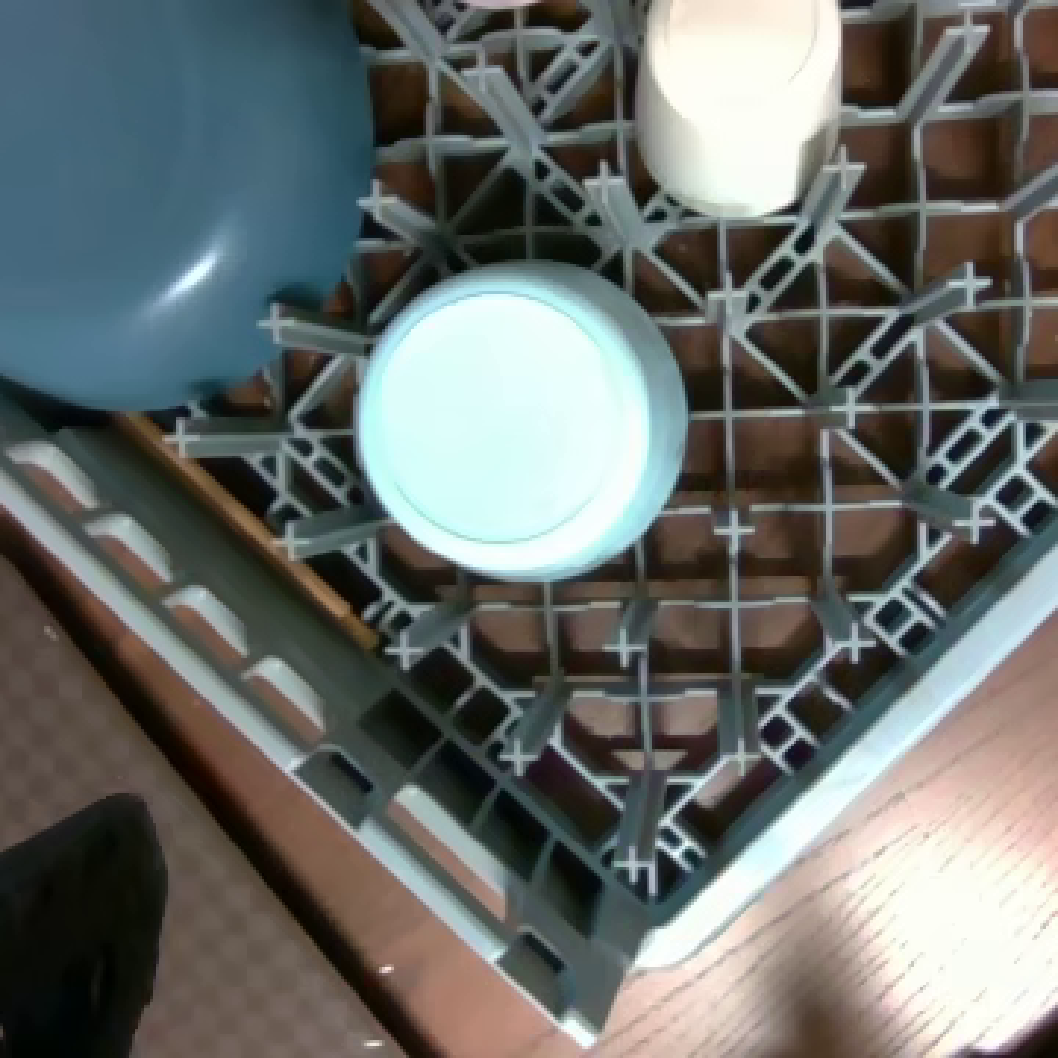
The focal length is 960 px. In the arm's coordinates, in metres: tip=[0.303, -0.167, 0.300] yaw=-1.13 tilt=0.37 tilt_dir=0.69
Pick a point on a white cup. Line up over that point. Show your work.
White cup: at (736, 74)
Where the gripper would land: (691, 558)
Offset right in the image: about 0.016 m
Offset up in the image: about 0.155 m
Image right, in the arm's axes = (cos(yaw), sin(yaw)) = (cos(-1.13), sin(-1.13)) = (0.427, -0.904)
Image up, in the arm's axes = (-sin(yaw), cos(yaw)) = (0.904, 0.427)
Move = offset right * image right + offset up * image up = 0.016 * (0.427, -0.904) + 0.155 * (0.904, 0.427) = (0.147, 0.052) m
Target = tip + move = (0.303, -0.167) + (0.147, 0.052) = (0.450, -0.115) m
Length of the move = sqrt(0.147^2 + 0.052^2) = 0.156 m
Lined up before moving (within 0.02 m)? 0.156 >= 0.02, so no
